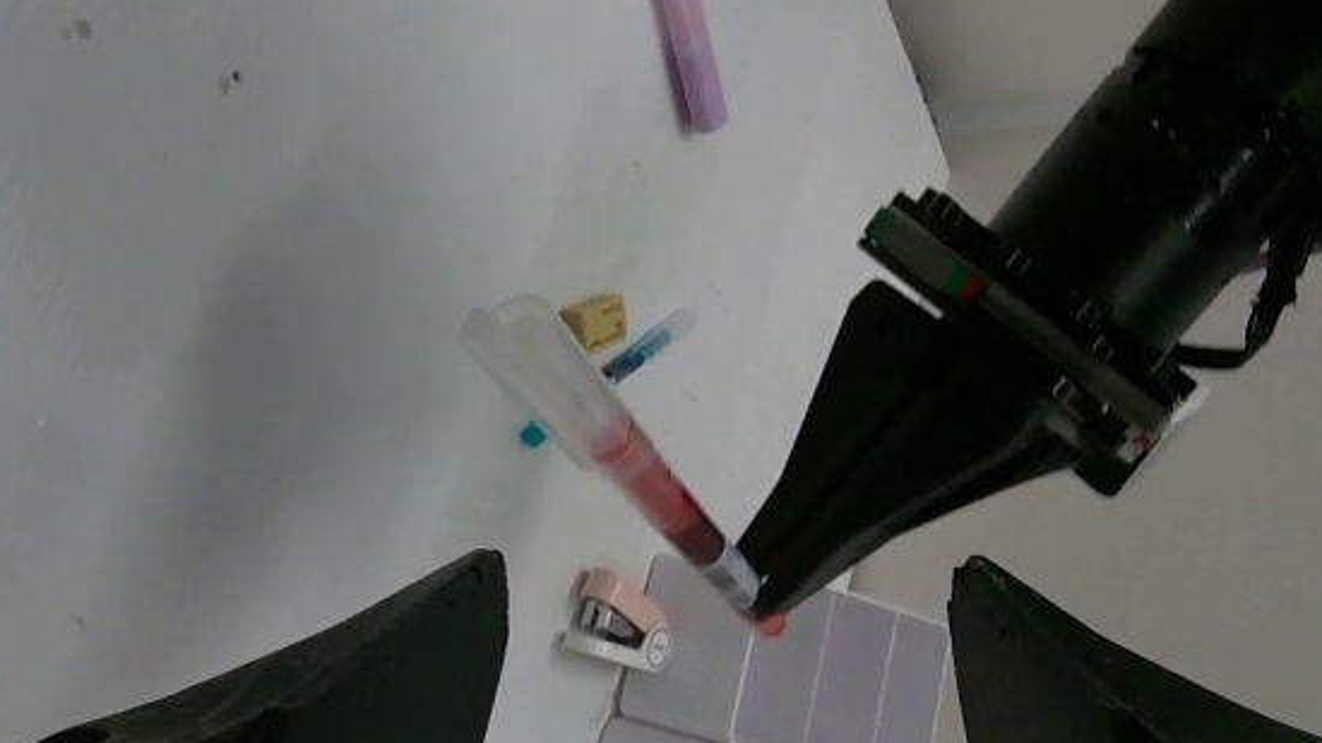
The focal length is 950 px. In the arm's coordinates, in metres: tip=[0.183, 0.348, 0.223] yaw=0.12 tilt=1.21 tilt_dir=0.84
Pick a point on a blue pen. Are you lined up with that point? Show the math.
Blue pen: pixel (630, 361)
Where the gripper would land if lowered straight down: (15, 447)
Gap right in the image ≈ 0.267 m
Gap up in the image ≈ -0.004 m
Image right, in the arm's axes = (cos(yaw), sin(yaw)) = (cos(0.12), sin(0.12)) = (0.993, 0.120)
Image up, in the arm's axes = (-sin(yaw), cos(yaw)) = (-0.120, 0.993)
Move = gap right × image right + gap up × image up = 0.267 × (0.993, 0.120) + (-0.004) × (-0.120, 0.993) = (0.266, 0.028) m
Target = tip + move = (0.183, 0.348) + (0.266, 0.028) = (0.449, 0.376) m
Distance to move = √(0.266² + 0.028²) = 0.267 m
Lined up (within 0.02 m)? 0.267 ≥ 0.02, so no
